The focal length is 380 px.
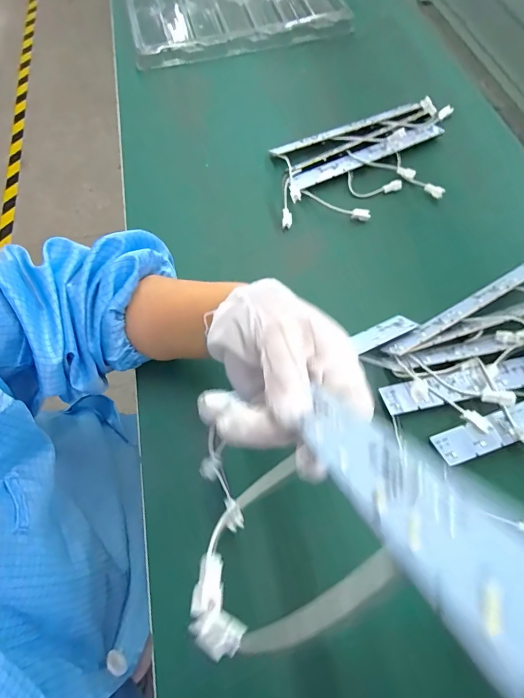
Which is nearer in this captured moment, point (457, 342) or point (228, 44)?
point (457, 342)

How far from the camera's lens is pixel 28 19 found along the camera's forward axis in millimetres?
1760

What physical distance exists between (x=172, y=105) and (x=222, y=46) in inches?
4.09

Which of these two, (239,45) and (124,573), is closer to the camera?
(124,573)

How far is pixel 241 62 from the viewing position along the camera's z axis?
0.543m

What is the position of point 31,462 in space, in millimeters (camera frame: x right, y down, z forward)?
(-162, 78, 250)

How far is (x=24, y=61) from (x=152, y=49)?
1.778m

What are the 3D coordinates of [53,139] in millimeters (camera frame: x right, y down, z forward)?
(-871, -870, 1466)

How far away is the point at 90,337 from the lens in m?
0.284

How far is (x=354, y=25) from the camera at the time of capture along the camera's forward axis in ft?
1.838

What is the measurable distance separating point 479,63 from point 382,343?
0.490 metres

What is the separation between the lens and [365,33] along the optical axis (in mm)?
564

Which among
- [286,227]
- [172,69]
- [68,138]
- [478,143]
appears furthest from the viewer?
[68,138]

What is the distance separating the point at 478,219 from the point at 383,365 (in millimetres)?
213

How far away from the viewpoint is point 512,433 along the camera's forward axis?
1.057 feet

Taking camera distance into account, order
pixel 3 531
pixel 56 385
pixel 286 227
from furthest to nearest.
pixel 286 227 > pixel 56 385 > pixel 3 531

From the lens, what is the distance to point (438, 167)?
447 millimetres

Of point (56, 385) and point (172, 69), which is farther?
point (172, 69)

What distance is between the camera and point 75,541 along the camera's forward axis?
0.941ft

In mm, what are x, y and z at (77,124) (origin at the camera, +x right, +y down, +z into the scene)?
(-807, -971, 1539)

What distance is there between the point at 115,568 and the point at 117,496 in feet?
0.318

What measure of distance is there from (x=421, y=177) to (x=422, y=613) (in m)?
0.410

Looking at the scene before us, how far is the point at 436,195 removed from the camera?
0.429 m
